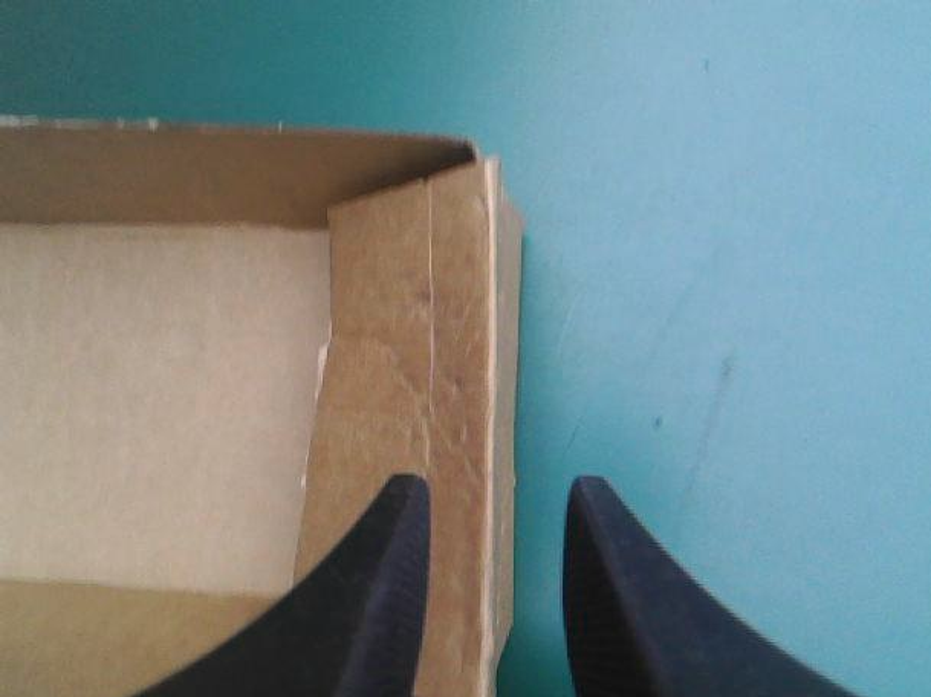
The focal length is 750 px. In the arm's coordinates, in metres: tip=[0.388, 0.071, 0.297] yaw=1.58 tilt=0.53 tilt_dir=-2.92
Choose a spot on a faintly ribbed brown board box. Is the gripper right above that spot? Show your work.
Faintly ribbed brown board box: at (260, 321)
Spot straight below the gripper: (545, 482)
Error right in the picture ≈ -0.133 m
Error up in the picture ≈ 0.070 m
Picture right, in the arm's axes = (cos(yaw), sin(yaw)) = (cos(1.58), sin(1.58)) = (-0.009, 1.000)
Picture up, in the arm's axes = (-sin(yaw), cos(yaw)) = (-1.000, -0.009)
Move = error right * picture right + error up * picture up = -0.133 * (-0.009, 1.000) + 0.070 * (-1.000, -0.009) = (-0.069, -0.134) m
New position = tip + move = (0.388, 0.071) + (-0.069, -0.134) = (0.319, -0.063) m
Length of the move = sqrt((-0.069)^2 + (-0.134)^2) = 0.151 m
Lined up (within 0.02 m)? 0.151 >= 0.02, so no
